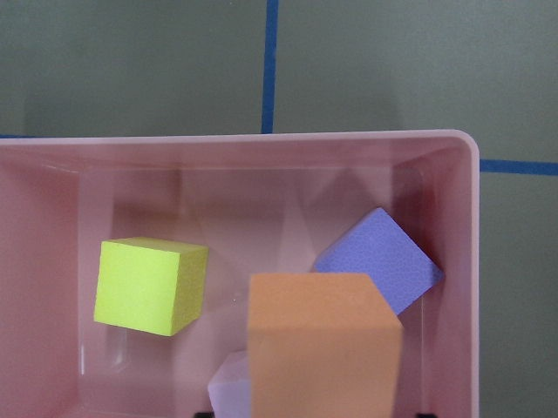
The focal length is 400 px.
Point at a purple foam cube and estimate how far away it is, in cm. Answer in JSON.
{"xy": [377, 248], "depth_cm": 27.0}
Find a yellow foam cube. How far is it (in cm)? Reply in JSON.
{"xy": [152, 279], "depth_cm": 29.4}
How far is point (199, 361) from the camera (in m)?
0.350
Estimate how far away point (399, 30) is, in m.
0.327
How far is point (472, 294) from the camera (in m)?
0.222
